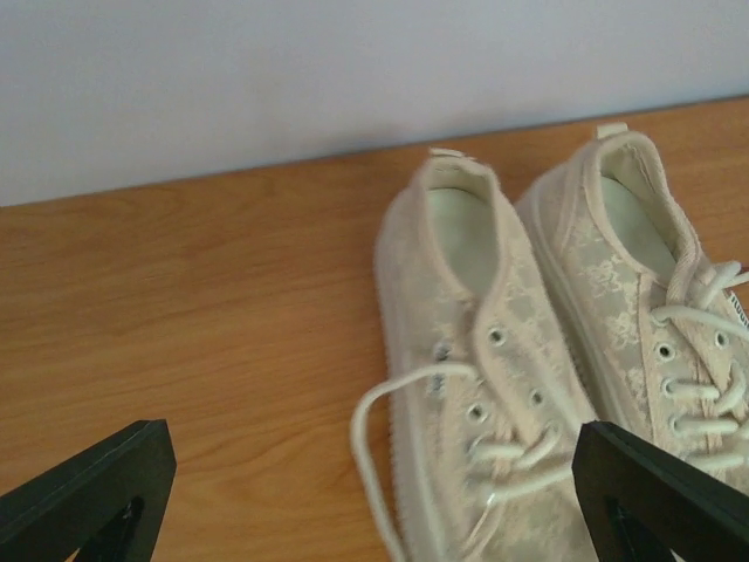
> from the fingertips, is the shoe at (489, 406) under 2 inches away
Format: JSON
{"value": false}
